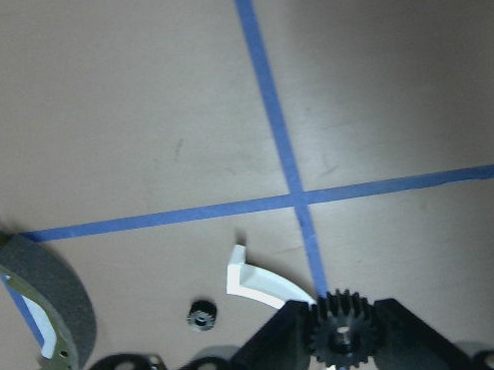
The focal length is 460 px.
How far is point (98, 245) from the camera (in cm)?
34.4
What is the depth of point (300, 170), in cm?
30.8
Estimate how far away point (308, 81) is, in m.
0.283
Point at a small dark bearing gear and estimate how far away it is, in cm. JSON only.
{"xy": [344, 336], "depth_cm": 12.5}
